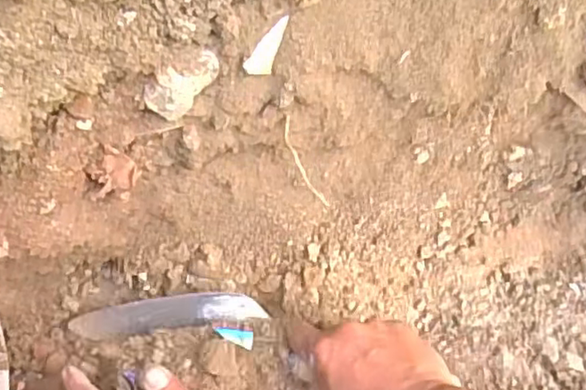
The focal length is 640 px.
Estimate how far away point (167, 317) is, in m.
0.501
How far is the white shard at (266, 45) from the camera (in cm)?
36.9
